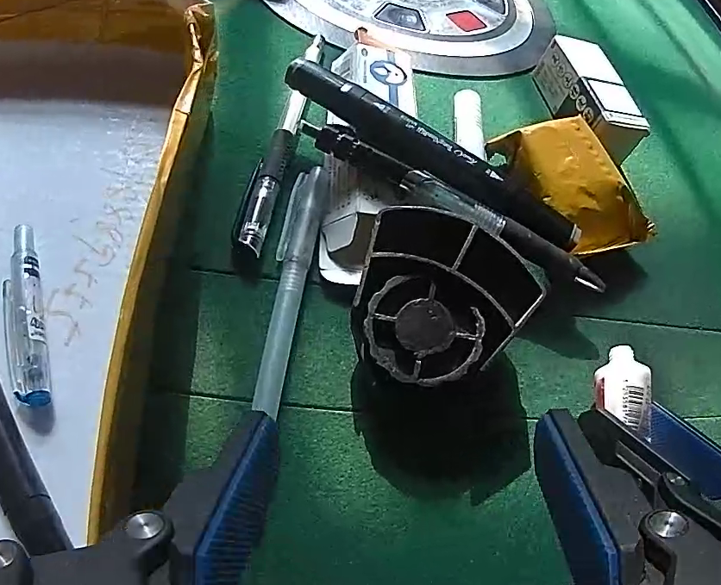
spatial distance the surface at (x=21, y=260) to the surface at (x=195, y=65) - 9.5 cm
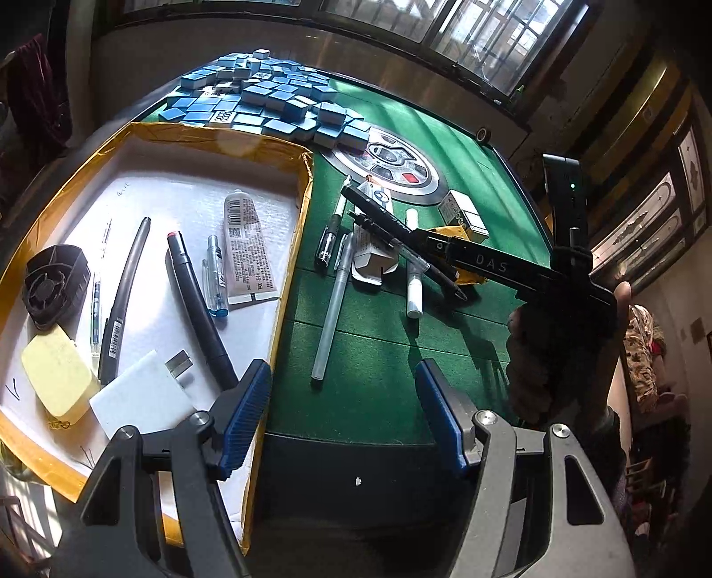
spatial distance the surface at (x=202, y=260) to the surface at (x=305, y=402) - 13.3 cm
